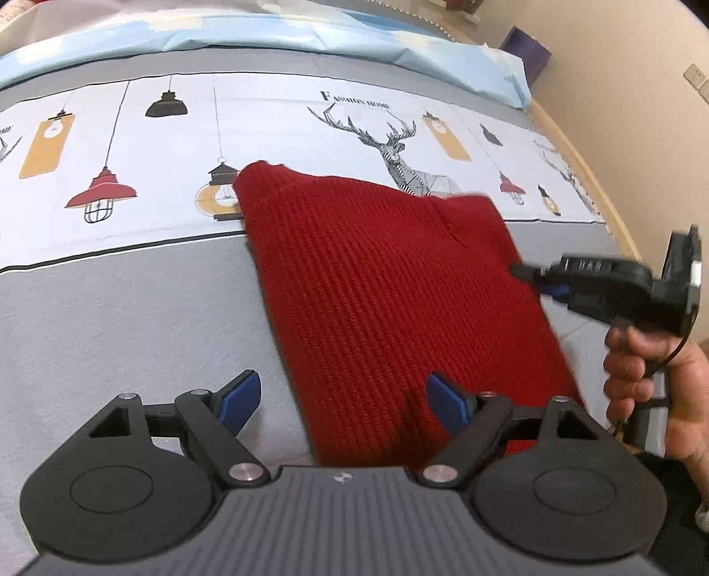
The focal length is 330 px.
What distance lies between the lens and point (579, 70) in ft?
2.838

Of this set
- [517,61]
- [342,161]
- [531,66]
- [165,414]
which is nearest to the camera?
[165,414]

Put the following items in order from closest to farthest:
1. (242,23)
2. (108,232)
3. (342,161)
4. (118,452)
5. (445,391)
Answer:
(118,452) → (445,391) → (108,232) → (342,161) → (242,23)

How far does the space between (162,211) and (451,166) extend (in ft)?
1.372

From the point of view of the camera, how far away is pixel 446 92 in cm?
63.9

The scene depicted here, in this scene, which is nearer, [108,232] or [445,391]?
[445,391]

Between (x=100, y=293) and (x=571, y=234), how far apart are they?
2.512 feet

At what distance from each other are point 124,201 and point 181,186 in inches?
2.47

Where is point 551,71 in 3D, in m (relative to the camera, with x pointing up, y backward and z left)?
(0.984, -0.977, -0.899)

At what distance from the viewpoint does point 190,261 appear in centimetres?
26.8

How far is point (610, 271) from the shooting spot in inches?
7.72

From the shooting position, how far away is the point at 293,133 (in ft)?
1.268

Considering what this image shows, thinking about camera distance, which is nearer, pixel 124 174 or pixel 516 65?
pixel 124 174

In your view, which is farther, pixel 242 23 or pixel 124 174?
pixel 242 23

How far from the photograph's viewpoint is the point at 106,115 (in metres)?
0.298

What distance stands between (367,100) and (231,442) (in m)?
0.557

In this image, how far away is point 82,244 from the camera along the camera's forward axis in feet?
0.760

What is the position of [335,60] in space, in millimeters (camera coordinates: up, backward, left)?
(462, -529, 20)

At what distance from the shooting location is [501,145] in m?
0.608

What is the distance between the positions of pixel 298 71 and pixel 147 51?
0.281 m

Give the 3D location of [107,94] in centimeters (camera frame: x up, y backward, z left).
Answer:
(28.9, -31.1, 34.0)

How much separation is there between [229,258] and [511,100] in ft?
3.135

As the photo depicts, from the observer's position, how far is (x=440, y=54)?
689mm
